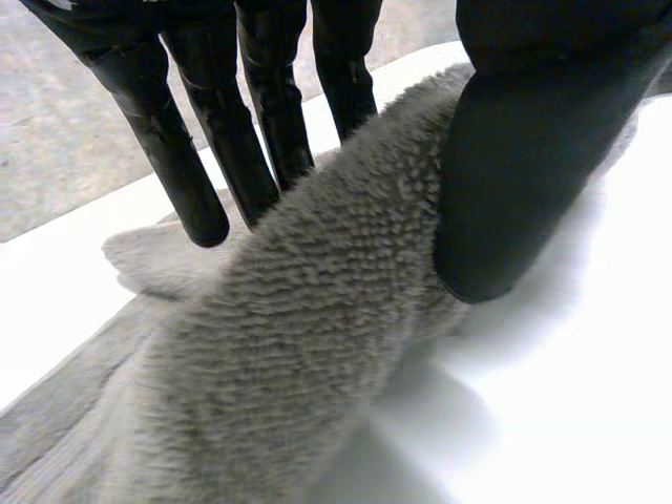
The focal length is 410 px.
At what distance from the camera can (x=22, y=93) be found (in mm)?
592

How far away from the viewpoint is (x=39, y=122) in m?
0.612

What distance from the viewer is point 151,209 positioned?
534 millimetres

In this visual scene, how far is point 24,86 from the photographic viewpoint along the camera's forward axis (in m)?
0.592

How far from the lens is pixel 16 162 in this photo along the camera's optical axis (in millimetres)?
609

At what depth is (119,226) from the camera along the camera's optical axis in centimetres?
50.4

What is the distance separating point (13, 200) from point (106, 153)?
14.9 cm

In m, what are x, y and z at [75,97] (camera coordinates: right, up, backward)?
(-0.403, 0.244, -0.628)

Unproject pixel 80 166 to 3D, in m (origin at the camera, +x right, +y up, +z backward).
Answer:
(-0.411, 0.143, -0.654)

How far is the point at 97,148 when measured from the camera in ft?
2.168

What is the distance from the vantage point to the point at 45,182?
24.98 inches

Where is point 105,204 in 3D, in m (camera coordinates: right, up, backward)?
(-0.355, 0.079, -0.629)

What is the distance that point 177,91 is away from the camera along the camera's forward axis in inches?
27.32
